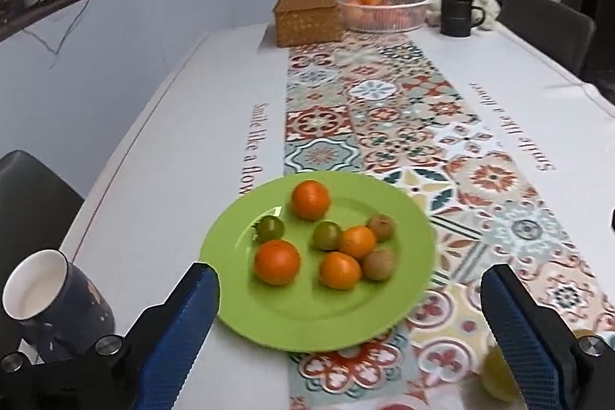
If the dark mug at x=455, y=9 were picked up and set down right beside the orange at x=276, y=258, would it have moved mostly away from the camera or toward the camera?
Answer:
Toward the camera.
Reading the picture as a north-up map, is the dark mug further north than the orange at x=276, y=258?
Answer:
Yes.
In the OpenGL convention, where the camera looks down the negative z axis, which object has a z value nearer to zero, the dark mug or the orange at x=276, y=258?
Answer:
The orange.
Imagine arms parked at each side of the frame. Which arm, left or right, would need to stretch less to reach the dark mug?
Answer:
Right.
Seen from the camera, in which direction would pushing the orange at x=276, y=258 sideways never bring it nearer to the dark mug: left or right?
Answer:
Left.
